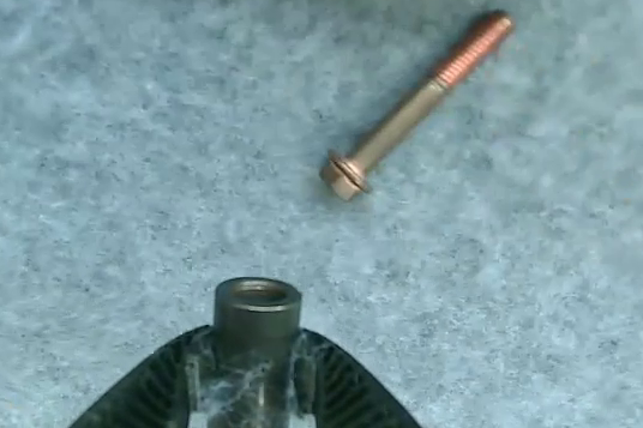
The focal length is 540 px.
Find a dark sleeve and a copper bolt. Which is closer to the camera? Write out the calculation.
Dark sleeve: pixel (258, 308), depth ≈ 10.5 cm
Copper bolt: pixel (414, 106), depth ≈ 17.4 cm
Compare the depths: 10.5 < 17.4
Closer to the camera: dark sleeve
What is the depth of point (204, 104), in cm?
18.4
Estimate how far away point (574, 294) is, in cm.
20.6
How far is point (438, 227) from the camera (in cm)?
19.8
